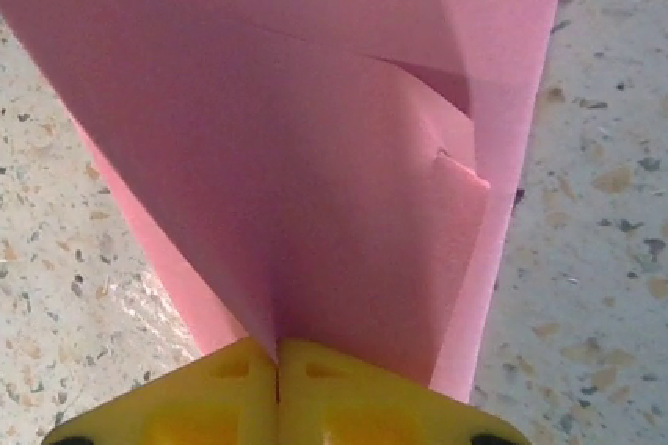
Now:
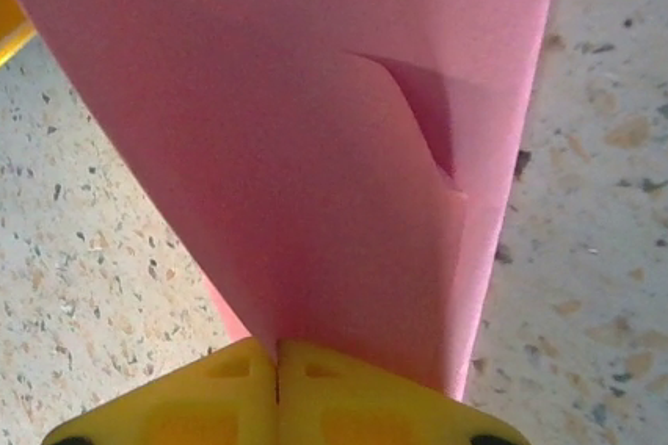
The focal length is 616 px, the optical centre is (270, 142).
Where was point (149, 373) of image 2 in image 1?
[61, 400]
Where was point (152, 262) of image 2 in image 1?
[78, 278]
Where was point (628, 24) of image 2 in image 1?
[620, 87]
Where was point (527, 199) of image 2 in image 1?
[517, 232]
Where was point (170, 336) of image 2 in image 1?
[94, 360]
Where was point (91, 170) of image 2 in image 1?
[0, 170]
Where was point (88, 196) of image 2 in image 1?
out of view
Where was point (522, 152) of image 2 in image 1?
[517, 189]
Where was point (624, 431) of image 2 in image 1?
[587, 437]
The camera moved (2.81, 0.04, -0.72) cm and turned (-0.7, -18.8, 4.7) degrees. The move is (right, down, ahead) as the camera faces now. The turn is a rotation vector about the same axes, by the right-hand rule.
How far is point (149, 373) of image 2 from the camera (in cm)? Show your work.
Same point in image 1: (61, 400)
Lens distortion: small
With the camera's turn undone = (61, 400) rotated by (0.7, 18.8, -4.7) degrees = (291, 386)
Parallax in x = 291 - 149 = 142 px
Pixels from centre = 291 - 270 = 21 px
Depth = (focal length * move right - pixels from centre * move ahead) / parallax = (616 * 2.81 - 21 * (-0.72)) / 142 = (1730.96 - (-15.12)) / 142 = 1746.08 / 142 = 12.3 cm
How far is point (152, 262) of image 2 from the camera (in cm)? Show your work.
Same point in image 1: (78, 278)
Lens distortion: small
With the camera's turn undone = (78, 278) rotated by (0.7, 18.8, -4.7) degrees = (297, 271)
Parallax in x = 297 - 152 = 145 px
Pixels from centre = 297 - 270 = 27 px
Depth = (focal length * move right - pixels from centre * move ahead) / parallax = (616 * 2.81 - 27 * (-0.72)) / 145 = (1730.96 - (-19.44)) / 145 = 1750.4 / 145 = 12.1 cm
